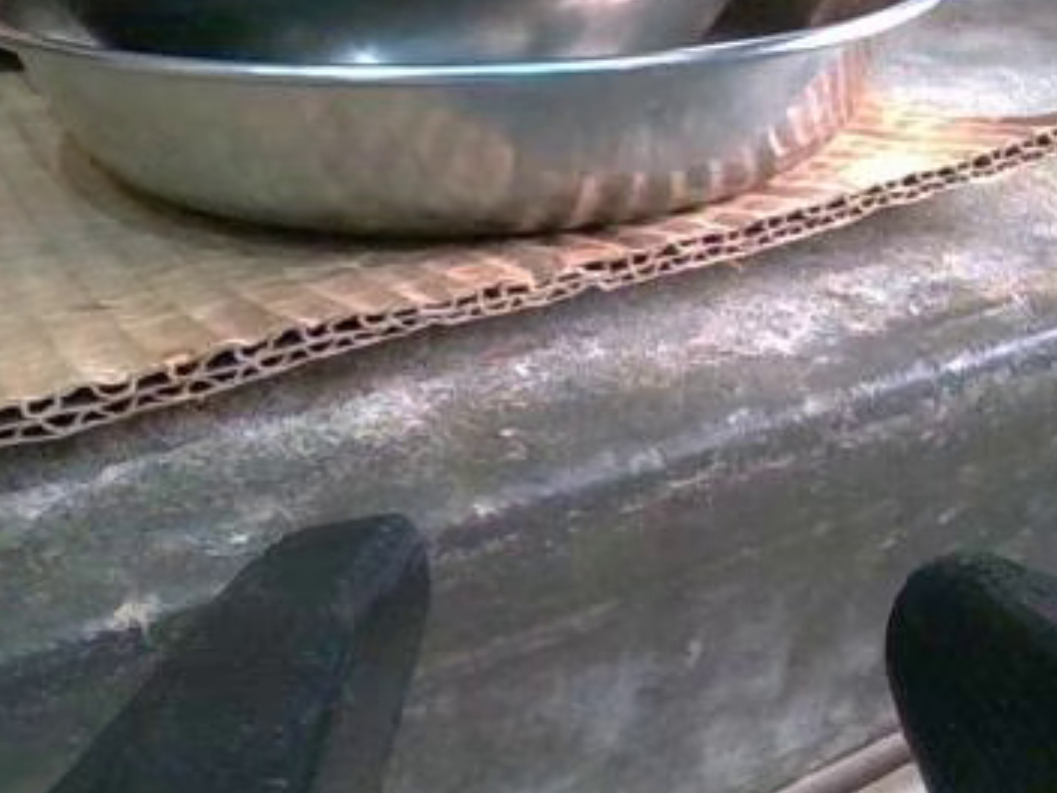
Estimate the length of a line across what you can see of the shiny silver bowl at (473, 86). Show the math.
Actual span ≈ 12.5 cm
Edge pixels: (48, 98), (871, 75)
Span in pixels = sqrt((871 - 48)^2 + (98 - 75)^2) = 823 px
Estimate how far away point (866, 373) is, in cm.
16.6
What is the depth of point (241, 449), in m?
0.143
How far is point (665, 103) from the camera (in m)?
0.163
